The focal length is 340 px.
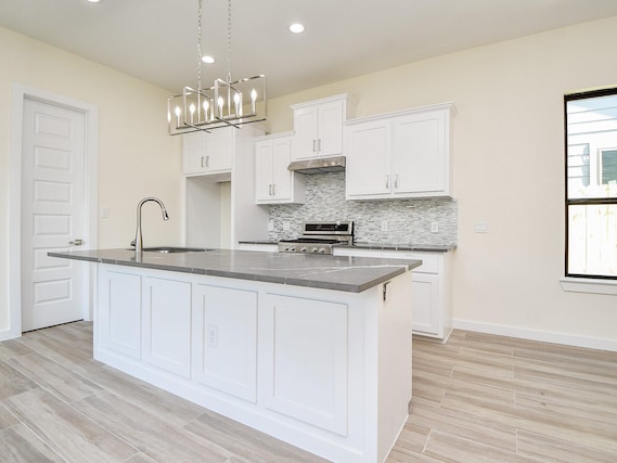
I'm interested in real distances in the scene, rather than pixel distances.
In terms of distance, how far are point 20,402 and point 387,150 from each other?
3.60 metres

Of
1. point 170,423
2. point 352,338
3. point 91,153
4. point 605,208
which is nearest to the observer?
point 352,338

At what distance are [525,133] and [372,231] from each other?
1806mm

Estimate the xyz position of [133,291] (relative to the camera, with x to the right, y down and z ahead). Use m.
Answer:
(-1.24, 0.42, 2.34)

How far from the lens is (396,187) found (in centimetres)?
357

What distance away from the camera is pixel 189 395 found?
2051 millimetres

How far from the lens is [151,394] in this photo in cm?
213

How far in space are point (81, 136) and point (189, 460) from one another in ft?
12.2

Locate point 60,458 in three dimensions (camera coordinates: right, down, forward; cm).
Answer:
(-116, 105, 153)

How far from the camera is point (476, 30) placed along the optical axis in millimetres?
3228

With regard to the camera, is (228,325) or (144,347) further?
(144,347)

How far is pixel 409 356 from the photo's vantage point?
1.96m

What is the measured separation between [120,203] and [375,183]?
3.08 meters

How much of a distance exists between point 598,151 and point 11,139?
5.50 metres

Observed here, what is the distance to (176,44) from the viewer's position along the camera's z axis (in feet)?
11.3

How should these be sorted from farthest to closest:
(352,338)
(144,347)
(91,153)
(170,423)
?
(91,153), (144,347), (170,423), (352,338)

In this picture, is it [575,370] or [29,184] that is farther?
[29,184]

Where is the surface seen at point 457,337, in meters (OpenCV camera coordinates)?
(1.46, 1.05, 3.34)

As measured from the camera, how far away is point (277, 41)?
3.39m

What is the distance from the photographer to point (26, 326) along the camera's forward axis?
10.9 feet

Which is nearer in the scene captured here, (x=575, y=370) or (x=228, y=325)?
(x=228, y=325)

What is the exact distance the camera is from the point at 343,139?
3.86 m

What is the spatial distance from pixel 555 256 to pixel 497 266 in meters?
0.49
